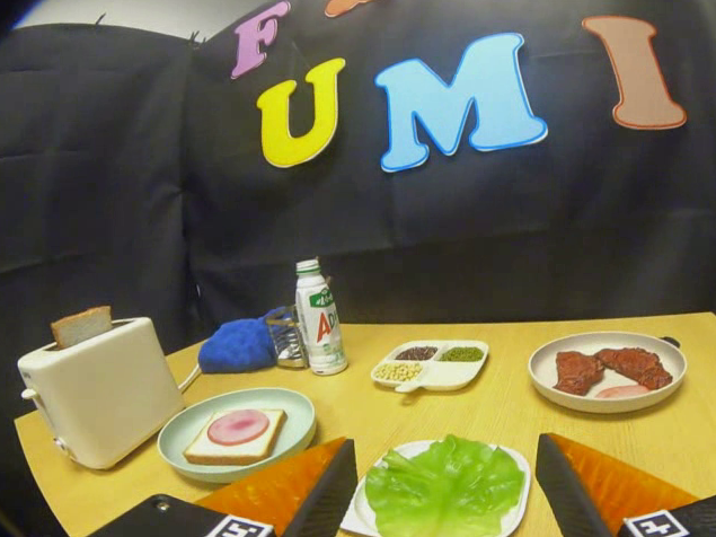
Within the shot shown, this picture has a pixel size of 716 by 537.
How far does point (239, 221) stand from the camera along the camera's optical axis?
3.399ft

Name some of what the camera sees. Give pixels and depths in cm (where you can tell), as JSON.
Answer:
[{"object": "bread", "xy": [236, 437], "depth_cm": 33.3}, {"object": "white tray", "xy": [515, 519], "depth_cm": 17.0}, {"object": "plate", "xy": [185, 429], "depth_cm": 37.8}, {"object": "leafy greens", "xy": [444, 493], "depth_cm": 20.7}, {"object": "toaster", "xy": [100, 389]}]

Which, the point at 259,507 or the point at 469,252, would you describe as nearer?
the point at 259,507

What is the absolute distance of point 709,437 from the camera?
0.168 metres

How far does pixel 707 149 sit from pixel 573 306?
441 millimetres

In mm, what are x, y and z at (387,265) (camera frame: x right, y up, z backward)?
(61, 7, -766)

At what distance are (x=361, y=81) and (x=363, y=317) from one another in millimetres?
635

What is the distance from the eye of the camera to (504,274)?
0.631m

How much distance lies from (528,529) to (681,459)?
0.495ft

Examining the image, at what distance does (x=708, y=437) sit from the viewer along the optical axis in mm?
169

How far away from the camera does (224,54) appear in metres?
1.078

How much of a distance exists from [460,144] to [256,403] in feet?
1.981

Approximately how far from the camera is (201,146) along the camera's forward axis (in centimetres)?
113.2

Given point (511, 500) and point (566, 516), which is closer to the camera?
point (566, 516)

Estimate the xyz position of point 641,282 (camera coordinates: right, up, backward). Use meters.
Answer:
(0.486, -0.023, -0.492)

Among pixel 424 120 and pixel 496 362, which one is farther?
pixel 424 120

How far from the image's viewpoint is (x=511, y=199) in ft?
1.956

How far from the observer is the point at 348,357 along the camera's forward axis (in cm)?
63.7
